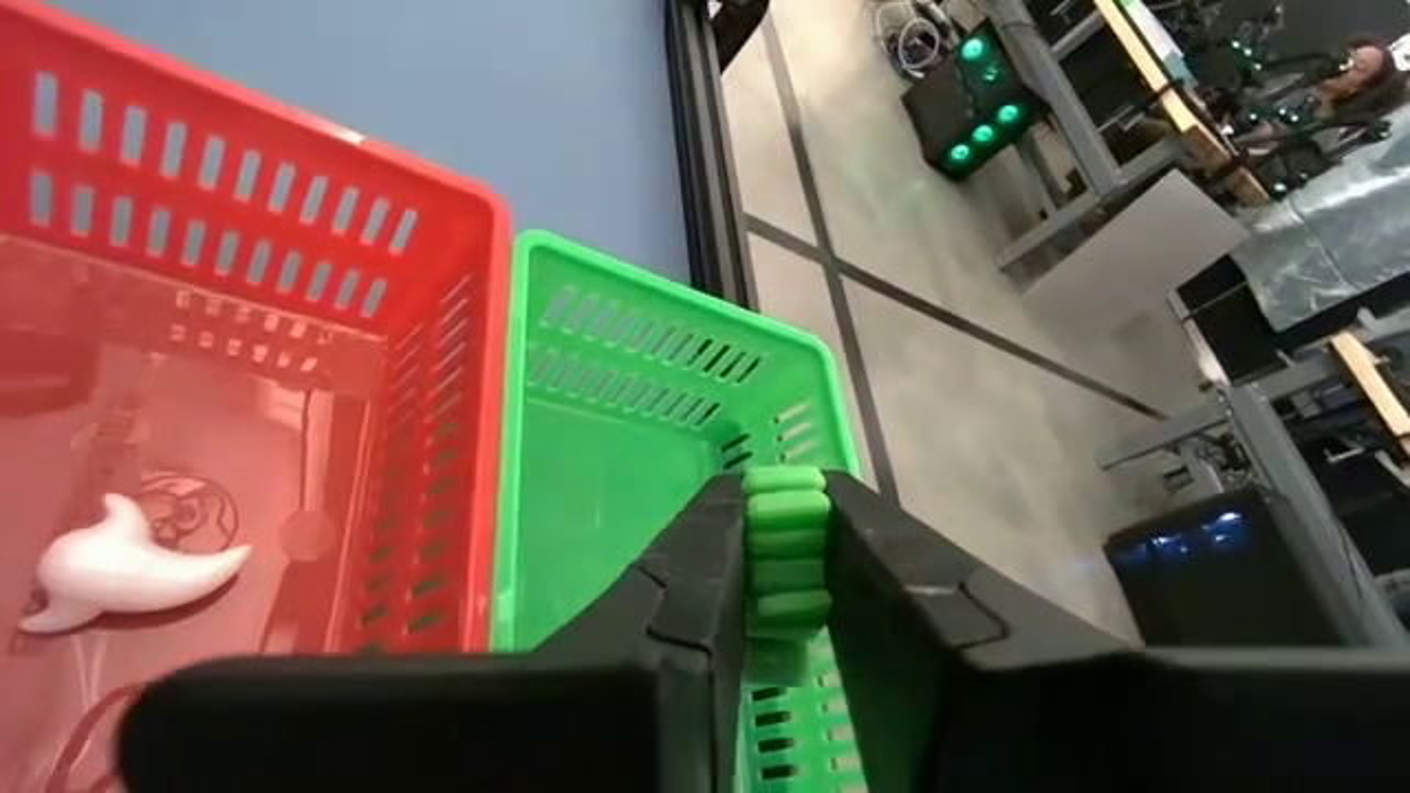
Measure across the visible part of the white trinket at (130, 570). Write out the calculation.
Physical size ≈ 2.4 cm
Endpoints: (114, 495), (140, 613)
Apparent size = √((140 − 114)² + (613 − 495)²) = 121 px
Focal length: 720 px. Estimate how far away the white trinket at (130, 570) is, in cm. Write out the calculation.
Depth = focal length × physical size / apparent size = 720 × 2.4 / 121 = 14.3 cm
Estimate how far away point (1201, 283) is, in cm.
389.6
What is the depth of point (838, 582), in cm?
9.3
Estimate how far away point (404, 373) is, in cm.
19.5
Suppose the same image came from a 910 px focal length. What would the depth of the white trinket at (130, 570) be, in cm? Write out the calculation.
Depth = focal length × physical size / apparent size = 910 × 2.4 / 121 = 18.0 cm
